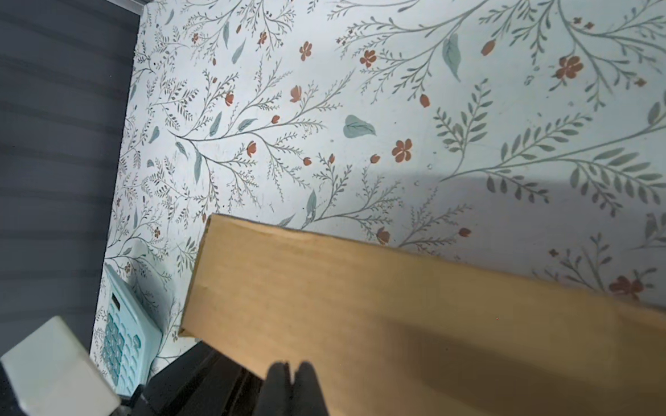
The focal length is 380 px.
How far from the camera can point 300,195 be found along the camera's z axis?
0.34 meters

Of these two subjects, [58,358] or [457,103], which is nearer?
[58,358]

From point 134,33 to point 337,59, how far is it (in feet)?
1.59

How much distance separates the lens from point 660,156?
201 millimetres

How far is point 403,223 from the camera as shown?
281 mm

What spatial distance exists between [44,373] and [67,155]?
564mm

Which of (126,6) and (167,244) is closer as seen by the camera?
(167,244)

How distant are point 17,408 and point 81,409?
0.02 metres

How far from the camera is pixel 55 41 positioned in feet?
1.73

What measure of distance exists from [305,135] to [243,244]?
20.4cm

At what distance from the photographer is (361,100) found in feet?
1.01

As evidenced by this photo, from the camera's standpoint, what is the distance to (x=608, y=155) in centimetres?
21.3

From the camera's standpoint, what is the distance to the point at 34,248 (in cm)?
54.5

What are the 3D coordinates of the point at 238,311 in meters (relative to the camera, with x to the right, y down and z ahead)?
(-0.038, 0.036, 0.149)

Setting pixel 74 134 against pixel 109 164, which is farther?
pixel 109 164

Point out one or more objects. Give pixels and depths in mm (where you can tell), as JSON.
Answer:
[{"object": "blue calculator", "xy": [123, 341], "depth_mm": 479}, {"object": "raised cardboard panel", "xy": [504, 366]}]

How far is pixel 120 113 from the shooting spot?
0.61 meters

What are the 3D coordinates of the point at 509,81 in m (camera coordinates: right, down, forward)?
(0.107, -0.074, 0.243)
